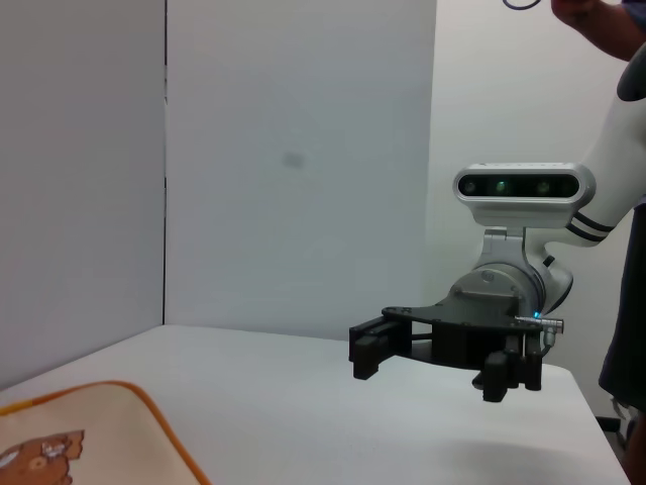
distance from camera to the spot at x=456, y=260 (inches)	64
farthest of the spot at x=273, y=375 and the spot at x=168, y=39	spot at x=168, y=39
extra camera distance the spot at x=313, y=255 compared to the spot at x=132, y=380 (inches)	10
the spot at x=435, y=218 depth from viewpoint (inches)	64
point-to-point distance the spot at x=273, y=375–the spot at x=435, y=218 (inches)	38
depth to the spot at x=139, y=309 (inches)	37
